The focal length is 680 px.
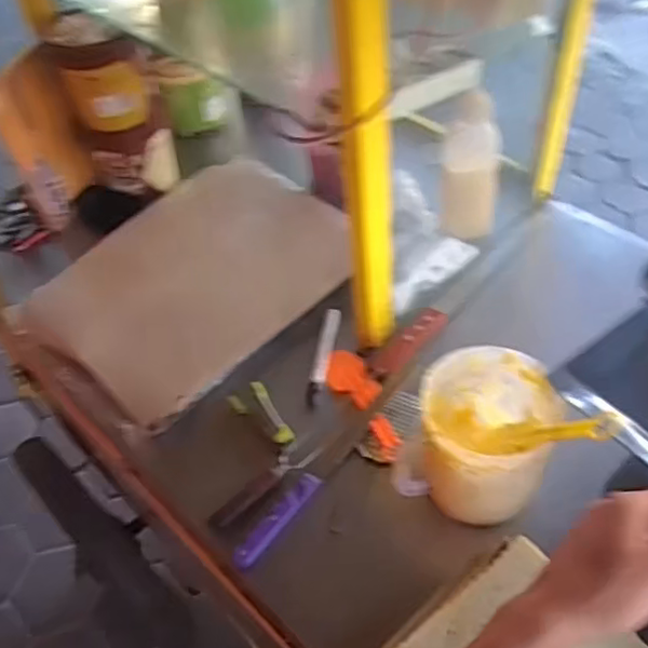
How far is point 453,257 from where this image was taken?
906 mm

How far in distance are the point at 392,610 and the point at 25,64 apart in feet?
2.662

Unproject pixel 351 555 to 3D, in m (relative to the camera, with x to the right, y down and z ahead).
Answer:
(0.028, 0.239, 0.693)

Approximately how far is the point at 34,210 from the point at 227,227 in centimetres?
29.4

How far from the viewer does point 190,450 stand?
797mm

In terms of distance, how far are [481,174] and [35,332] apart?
60.0 cm

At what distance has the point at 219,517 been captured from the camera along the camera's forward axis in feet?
2.296

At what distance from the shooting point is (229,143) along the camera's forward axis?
1194mm

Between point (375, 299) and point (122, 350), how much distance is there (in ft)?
1.087

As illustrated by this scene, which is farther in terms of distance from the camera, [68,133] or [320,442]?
[68,133]

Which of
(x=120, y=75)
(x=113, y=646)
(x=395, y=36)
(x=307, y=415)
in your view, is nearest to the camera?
(x=395, y=36)

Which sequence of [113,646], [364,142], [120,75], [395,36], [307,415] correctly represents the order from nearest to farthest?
1. [364,142]
2. [395,36]
3. [307,415]
4. [120,75]
5. [113,646]

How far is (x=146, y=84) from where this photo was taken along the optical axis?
0.966 metres

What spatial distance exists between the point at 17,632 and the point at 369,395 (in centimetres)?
110.0

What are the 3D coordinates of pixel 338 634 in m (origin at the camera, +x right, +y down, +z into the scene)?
(0.015, 0.310, 0.666)

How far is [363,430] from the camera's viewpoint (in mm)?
765

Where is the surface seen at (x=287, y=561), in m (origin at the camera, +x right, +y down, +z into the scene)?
(-0.037, 0.242, 0.685)

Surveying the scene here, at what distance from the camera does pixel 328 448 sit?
75.1 centimetres

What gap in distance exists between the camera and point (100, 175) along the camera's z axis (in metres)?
1.050

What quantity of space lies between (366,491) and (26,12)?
0.807 meters

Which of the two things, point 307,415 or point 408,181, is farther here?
point 408,181

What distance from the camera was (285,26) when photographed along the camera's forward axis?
104.7 centimetres
